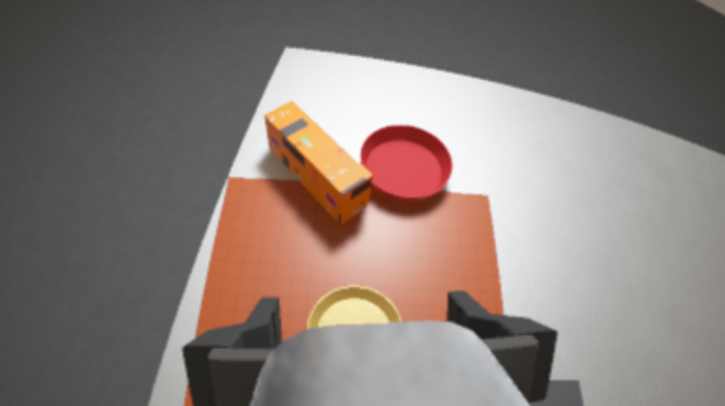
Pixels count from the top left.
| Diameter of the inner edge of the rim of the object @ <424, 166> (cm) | 12 |
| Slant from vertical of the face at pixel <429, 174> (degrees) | 89 |
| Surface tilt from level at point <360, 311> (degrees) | 0 |
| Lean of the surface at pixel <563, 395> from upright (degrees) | 50 |
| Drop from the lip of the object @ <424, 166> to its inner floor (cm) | 2 |
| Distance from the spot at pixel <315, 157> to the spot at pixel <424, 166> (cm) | 17 |
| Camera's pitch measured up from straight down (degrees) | 34 |
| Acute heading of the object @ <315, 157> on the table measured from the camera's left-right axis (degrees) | 49 |
